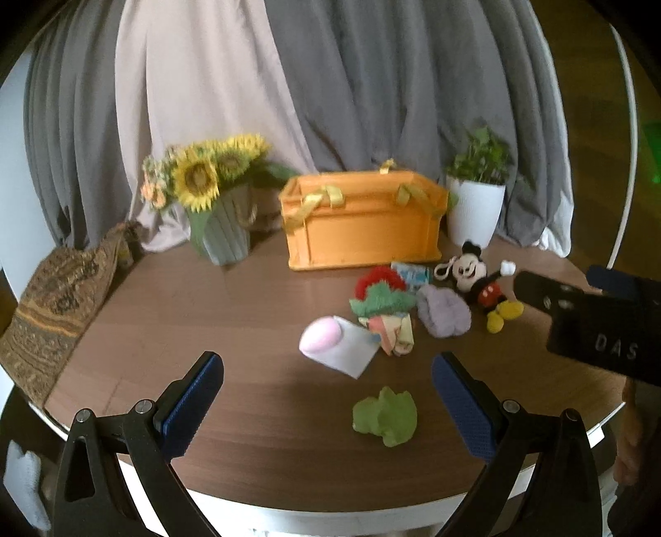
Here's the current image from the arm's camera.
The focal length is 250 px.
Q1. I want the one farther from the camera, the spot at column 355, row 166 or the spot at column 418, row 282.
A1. The spot at column 355, row 166

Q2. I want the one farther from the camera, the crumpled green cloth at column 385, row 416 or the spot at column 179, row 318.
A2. The spot at column 179, row 318

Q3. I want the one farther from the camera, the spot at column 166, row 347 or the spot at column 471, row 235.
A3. The spot at column 471, row 235

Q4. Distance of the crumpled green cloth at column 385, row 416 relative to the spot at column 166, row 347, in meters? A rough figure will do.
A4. 0.33 metres

